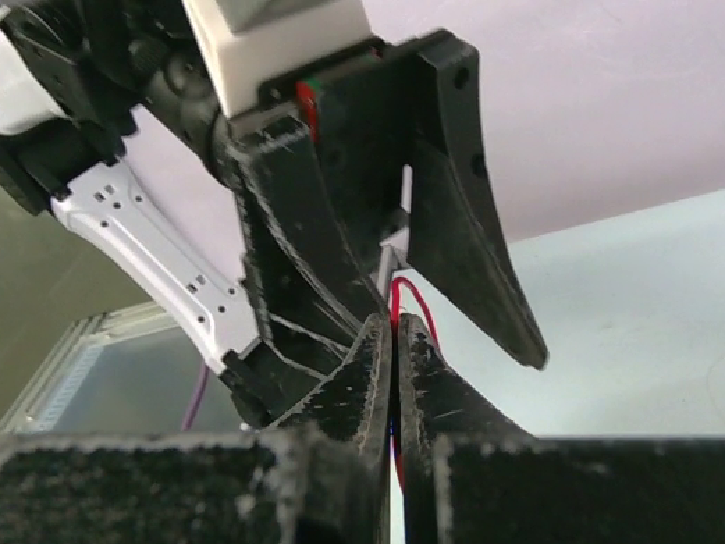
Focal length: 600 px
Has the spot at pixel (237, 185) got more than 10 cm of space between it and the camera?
yes

